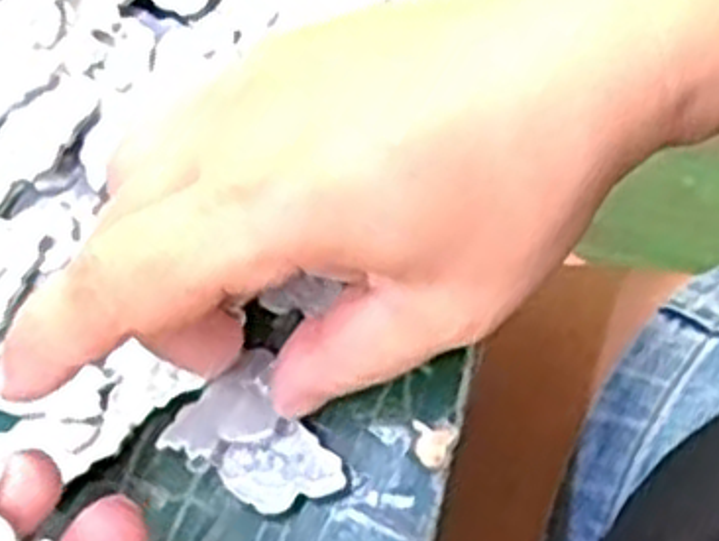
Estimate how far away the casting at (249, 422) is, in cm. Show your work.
Endpoints: (223, 373), (330, 498)
Physical size ≈ 3.8 cm
Size in the image = √((330 − 223)² + (498 − 373)²) = 165 px
Focal length ≈ 1210 px
Distance from the camera = focal length × physical size ÷ size in the image = 1210 × 3.8 ÷ 165 = 27.9 cm
